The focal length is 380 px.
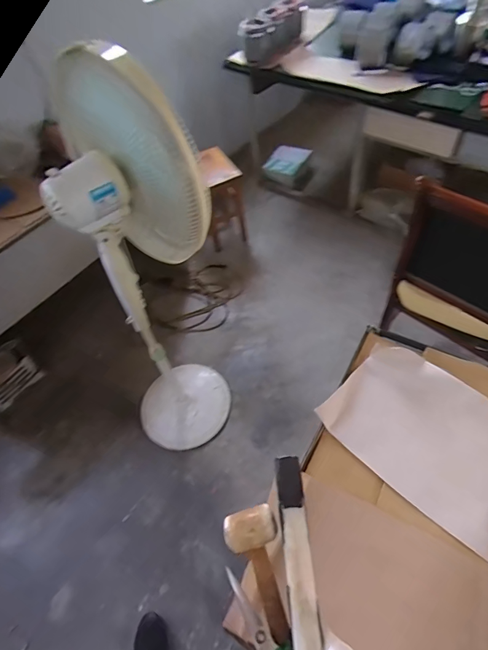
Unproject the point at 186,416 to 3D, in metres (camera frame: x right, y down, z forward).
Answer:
(-0.240, 0.381, 1.567)

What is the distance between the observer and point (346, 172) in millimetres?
2401

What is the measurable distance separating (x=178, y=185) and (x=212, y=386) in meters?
1.03

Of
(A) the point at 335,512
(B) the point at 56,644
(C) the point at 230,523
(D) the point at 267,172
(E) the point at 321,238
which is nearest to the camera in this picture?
(C) the point at 230,523

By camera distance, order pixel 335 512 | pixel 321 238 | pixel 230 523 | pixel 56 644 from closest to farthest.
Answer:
pixel 230 523, pixel 335 512, pixel 56 644, pixel 321 238

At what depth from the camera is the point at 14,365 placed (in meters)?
1.64

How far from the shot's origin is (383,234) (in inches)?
81.90

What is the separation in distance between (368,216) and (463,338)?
3.450 ft

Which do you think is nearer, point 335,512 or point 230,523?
point 230,523

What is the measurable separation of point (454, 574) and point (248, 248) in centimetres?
180.6

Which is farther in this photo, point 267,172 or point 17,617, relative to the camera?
point 267,172

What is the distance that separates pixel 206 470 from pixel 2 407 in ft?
3.31

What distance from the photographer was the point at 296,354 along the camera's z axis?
188.2cm

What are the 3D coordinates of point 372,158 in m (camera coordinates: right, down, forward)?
(0.667, -0.861, 1.947)

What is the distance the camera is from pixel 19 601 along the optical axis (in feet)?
4.32

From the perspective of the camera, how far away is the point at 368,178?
2.01 m

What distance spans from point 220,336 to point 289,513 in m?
1.45

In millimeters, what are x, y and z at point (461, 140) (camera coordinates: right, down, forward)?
(902, -765, 1561)

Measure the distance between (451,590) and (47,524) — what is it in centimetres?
140.0

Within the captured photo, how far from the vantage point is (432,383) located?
2.340 feet

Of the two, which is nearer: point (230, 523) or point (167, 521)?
point (230, 523)

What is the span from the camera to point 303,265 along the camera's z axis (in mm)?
2113

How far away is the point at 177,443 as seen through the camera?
153.1 cm
